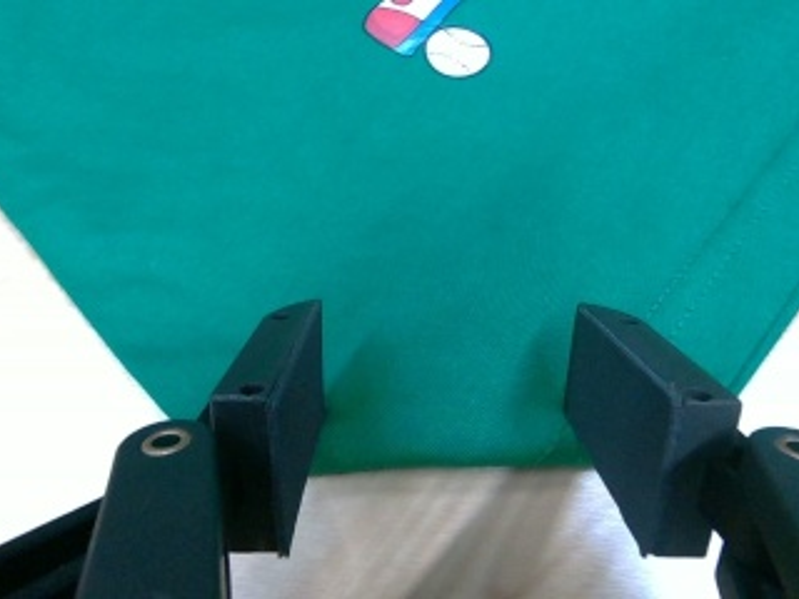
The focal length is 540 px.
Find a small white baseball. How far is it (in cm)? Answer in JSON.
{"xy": [455, 48], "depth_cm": 14.9}
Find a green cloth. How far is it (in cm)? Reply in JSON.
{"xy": [235, 165], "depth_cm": 12.6}
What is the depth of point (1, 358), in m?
0.119
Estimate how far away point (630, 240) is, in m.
0.107
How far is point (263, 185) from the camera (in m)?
0.121
